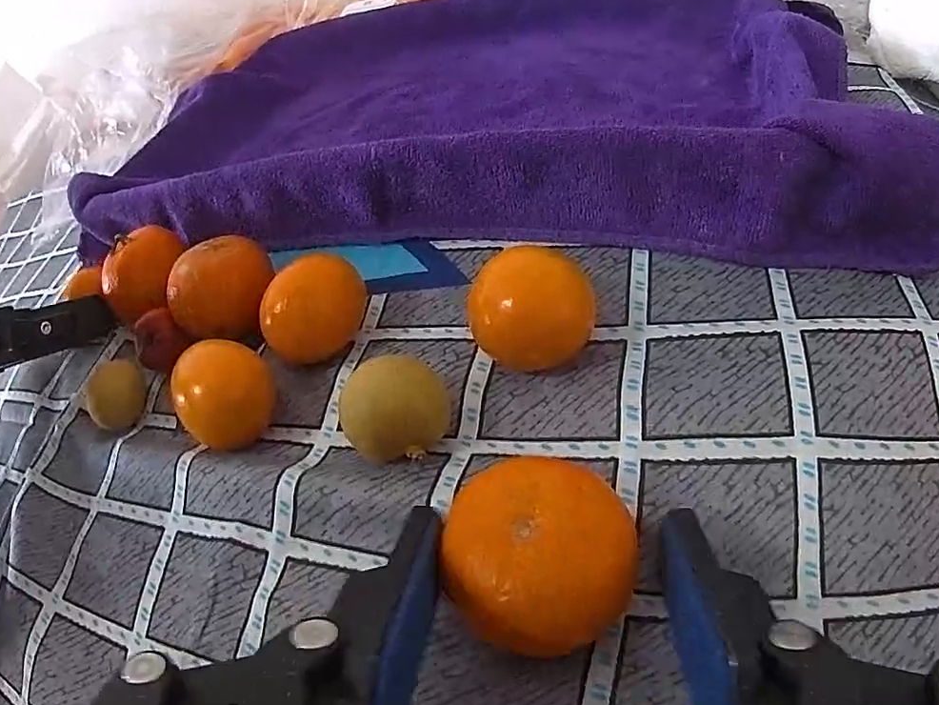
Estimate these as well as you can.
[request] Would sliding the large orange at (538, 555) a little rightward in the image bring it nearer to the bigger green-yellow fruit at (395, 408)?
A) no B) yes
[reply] A
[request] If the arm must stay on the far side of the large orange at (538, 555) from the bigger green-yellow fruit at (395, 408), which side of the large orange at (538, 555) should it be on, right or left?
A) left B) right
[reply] B
